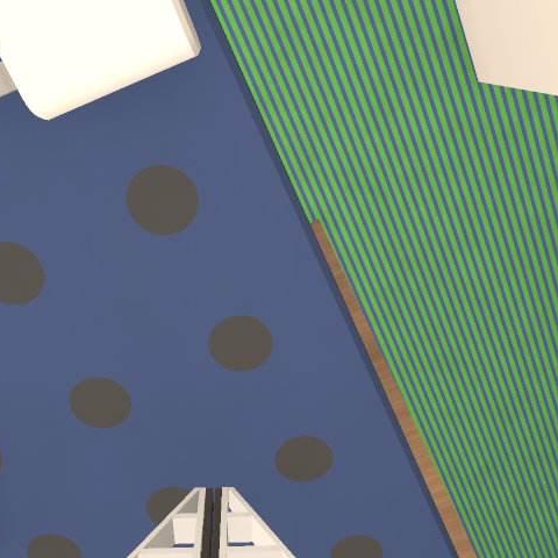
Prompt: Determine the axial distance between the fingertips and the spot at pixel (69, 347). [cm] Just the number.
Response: 1.8

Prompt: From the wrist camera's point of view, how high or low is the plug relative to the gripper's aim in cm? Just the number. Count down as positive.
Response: -12.3

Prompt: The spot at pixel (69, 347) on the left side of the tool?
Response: yes

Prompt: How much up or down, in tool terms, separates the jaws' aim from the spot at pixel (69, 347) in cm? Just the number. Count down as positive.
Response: -4.1

